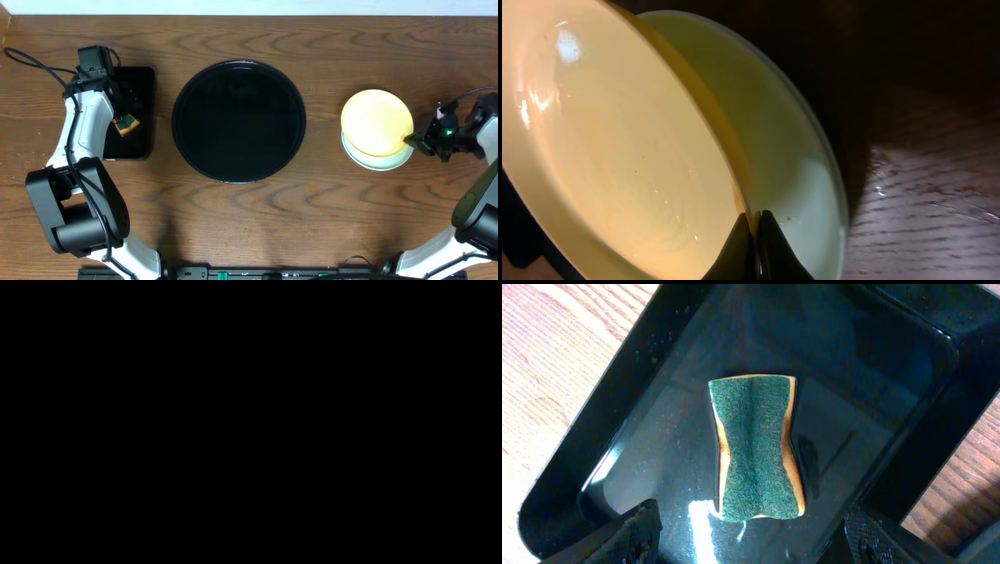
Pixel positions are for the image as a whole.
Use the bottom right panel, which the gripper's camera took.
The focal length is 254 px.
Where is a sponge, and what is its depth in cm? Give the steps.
Location: (757, 447)
Opposite edges: (752, 374), (760, 517)
Span in the image = √((760 - 752)² + (517 - 374)²) = 143 px
Physical span ≈ 8.7 cm
Distance = focal length × physical span / span in the image = 254 × 8.7 / 143 = 15.5 cm
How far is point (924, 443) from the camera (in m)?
0.16
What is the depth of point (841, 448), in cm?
17.8
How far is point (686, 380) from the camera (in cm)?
18.6
